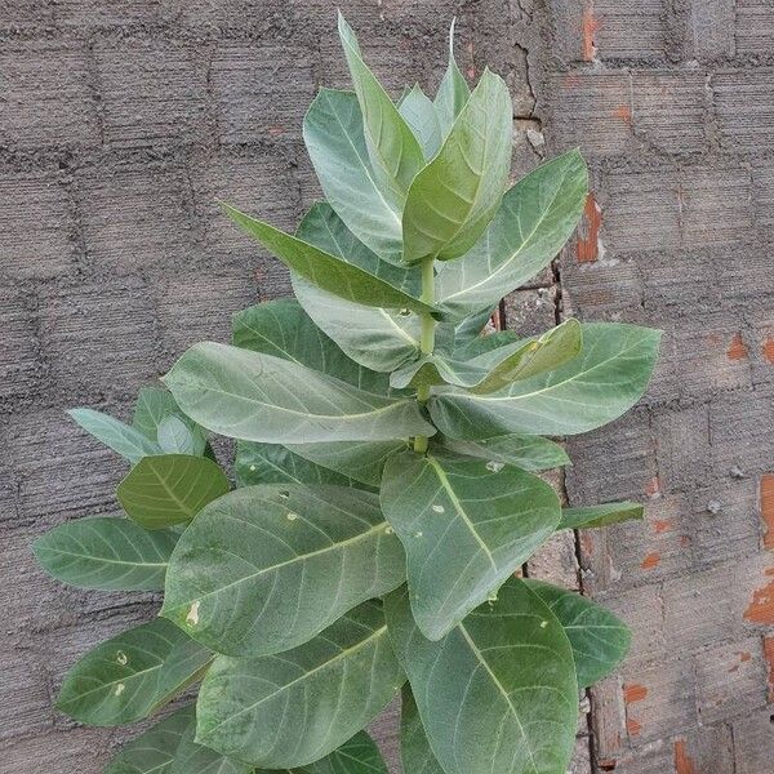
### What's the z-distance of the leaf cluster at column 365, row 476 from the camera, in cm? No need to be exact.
98 centimetres

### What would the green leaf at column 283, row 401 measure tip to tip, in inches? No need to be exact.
8 inches

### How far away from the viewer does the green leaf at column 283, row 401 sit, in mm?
910 millimetres

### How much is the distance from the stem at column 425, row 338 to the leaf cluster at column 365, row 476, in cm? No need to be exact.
12 centimetres

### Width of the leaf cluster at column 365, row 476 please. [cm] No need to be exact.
45 centimetres

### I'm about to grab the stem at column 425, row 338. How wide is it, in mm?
10 millimetres

